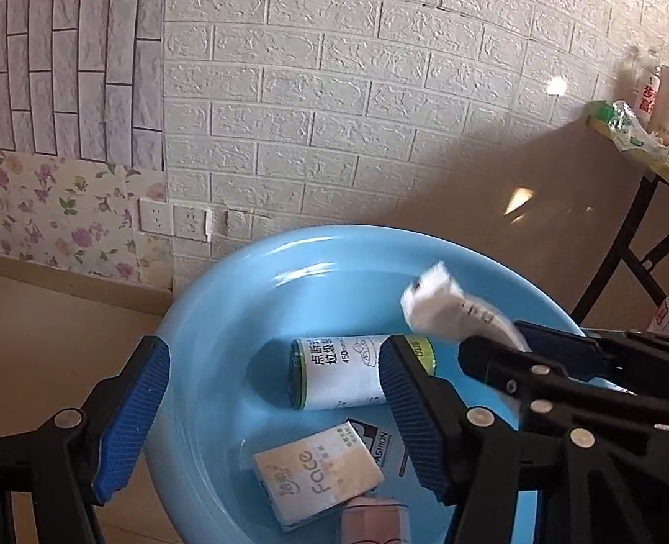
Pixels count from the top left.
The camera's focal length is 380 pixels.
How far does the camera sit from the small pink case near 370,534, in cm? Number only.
16.2
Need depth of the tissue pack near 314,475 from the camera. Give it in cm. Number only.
18.9
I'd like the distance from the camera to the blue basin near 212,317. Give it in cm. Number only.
18.8
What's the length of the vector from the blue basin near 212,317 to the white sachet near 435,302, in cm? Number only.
11.0
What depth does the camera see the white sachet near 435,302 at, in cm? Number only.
16.8
